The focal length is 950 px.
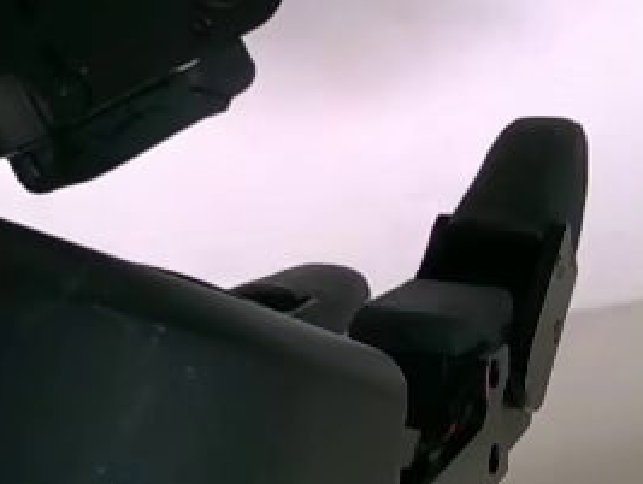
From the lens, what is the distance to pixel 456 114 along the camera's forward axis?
14.67 inches

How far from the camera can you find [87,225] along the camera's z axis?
0.415 m

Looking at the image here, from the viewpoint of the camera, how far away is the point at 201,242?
0.452 metres

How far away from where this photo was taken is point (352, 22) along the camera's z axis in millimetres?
302

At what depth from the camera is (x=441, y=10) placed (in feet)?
0.996

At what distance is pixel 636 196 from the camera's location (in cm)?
49.0

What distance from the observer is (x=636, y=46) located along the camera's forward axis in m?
0.347

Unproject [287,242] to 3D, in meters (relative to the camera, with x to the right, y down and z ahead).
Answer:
(-0.017, -0.001, 0.473)

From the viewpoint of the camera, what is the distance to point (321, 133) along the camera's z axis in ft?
1.215

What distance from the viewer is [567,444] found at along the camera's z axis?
31.74 inches
